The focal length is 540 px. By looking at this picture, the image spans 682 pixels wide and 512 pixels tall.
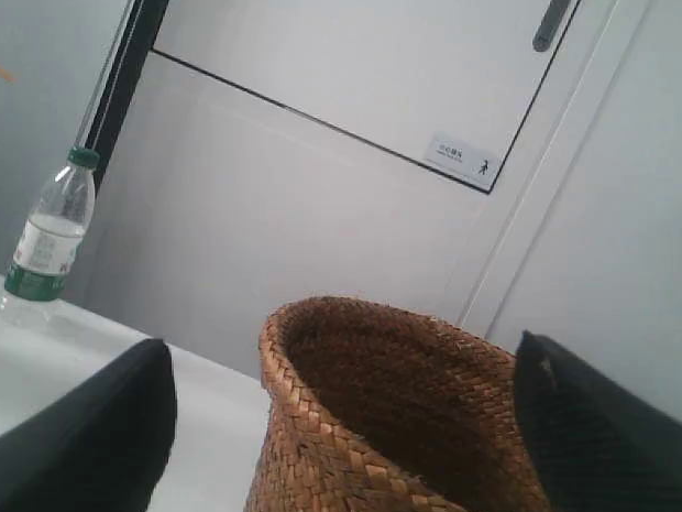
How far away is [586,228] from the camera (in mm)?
974

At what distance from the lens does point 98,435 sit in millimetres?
87

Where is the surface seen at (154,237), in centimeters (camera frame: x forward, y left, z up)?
(105.6, 36.4, 3.7)

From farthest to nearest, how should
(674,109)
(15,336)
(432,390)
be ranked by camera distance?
(674,109)
(15,336)
(432,390)

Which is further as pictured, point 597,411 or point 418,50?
point 418,50

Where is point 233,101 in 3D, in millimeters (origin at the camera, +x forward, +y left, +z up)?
(1007, 202, 290)

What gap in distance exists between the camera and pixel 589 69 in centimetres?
94.3

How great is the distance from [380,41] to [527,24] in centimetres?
26.1

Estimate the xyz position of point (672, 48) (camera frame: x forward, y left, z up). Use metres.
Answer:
(0.922, -0.566, 0.353)

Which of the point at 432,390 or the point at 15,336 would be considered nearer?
the point at 432,390

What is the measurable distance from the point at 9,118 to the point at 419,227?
792mm

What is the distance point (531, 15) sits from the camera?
951mm

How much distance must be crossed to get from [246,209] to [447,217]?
38.1 cm

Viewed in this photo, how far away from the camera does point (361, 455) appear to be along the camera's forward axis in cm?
22.0

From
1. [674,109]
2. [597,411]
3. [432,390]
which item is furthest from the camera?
[674,109]

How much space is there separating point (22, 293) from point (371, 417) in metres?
0.451

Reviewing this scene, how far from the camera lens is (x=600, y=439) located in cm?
8.8

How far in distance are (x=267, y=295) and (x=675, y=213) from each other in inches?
29.47

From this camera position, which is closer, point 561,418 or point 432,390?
point 561,418

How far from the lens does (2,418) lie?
477 mm

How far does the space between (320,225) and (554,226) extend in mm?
427

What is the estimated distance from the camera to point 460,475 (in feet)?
1.484

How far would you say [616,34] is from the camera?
0.930 metres
